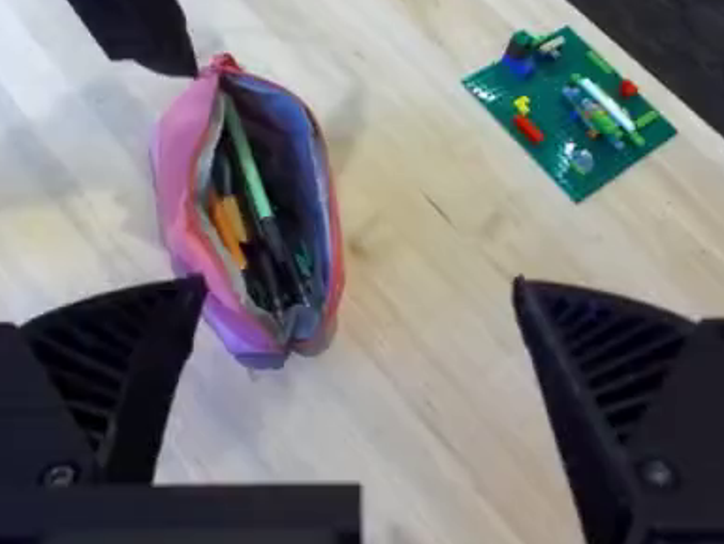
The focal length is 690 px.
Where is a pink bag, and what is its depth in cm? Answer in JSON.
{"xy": [262, 334], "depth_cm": 44.1}
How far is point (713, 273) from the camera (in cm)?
60.7
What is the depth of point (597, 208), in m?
0.619
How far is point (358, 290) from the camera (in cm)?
53.2
